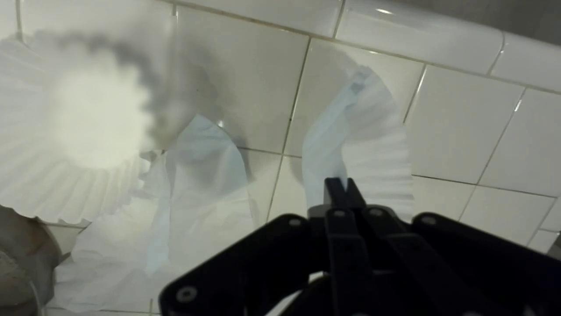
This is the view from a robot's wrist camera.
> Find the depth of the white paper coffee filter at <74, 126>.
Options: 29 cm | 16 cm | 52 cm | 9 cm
29 cm
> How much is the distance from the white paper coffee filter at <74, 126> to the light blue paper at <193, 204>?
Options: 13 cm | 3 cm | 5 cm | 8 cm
13 cm
